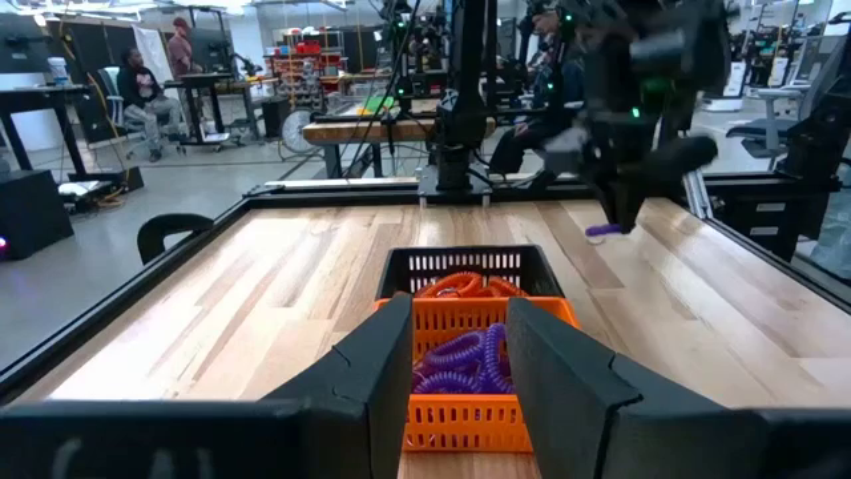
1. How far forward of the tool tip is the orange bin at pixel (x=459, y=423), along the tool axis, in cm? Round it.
12 cm.
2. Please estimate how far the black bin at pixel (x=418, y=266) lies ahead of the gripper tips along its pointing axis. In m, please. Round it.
0.33 m.
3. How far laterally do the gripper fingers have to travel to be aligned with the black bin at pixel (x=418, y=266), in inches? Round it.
Left 1 in.
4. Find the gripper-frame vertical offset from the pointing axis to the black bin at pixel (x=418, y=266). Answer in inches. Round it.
Down 5 in.
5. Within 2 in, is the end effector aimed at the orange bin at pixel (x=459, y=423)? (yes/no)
No.
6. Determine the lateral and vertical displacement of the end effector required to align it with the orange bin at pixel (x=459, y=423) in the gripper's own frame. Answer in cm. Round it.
Right 1 cm, down 14 cm.
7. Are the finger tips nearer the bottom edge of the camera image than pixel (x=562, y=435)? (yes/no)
No.
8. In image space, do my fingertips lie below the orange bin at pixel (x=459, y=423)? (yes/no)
No.
